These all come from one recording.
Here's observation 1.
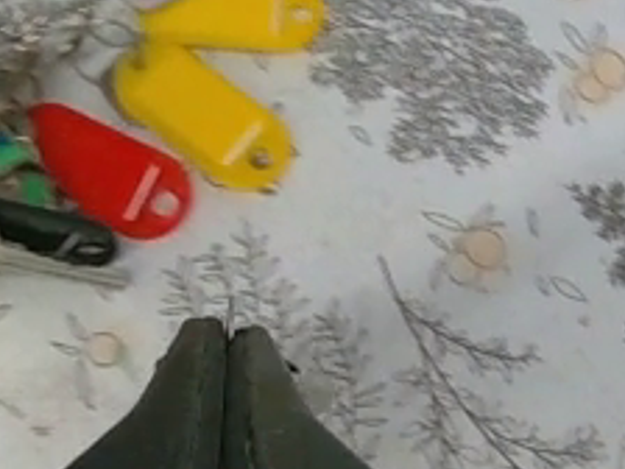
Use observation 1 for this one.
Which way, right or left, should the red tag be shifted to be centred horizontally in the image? Right.
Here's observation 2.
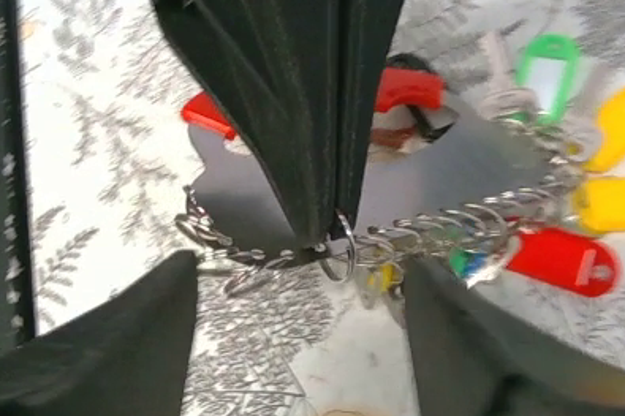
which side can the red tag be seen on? Right.
